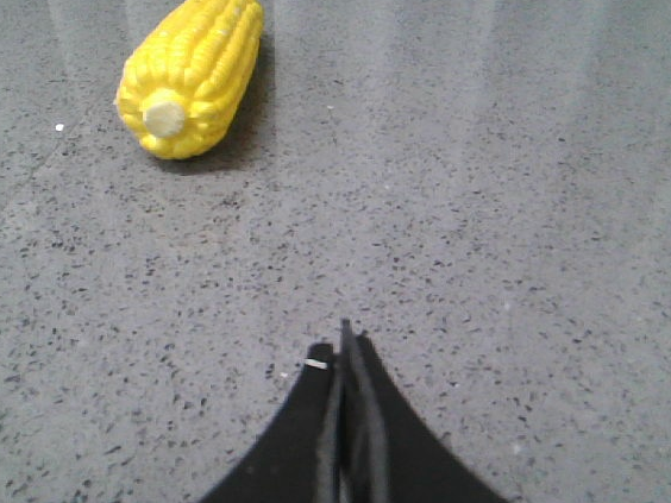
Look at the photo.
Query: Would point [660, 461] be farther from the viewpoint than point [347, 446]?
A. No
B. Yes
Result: B.
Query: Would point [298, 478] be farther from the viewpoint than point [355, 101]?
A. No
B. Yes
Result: A.
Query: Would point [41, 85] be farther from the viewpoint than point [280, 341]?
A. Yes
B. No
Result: A.
